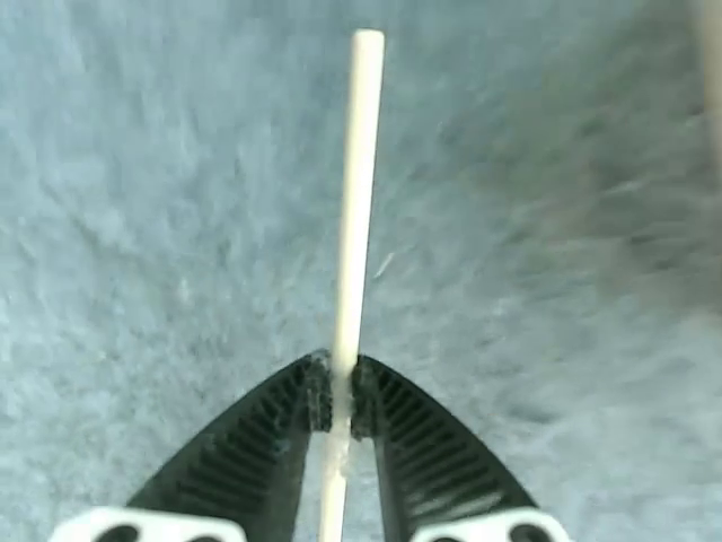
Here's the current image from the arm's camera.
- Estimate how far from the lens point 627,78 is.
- about 14.8 centimetres
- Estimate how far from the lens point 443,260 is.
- about 15.9 centimetres
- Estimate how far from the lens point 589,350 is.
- about 16.8 centimetres
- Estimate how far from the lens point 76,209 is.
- about 14.9 centimetres
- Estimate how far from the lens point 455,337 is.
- about 16.5 centimetres
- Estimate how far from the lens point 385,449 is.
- about 9.5 centimetres
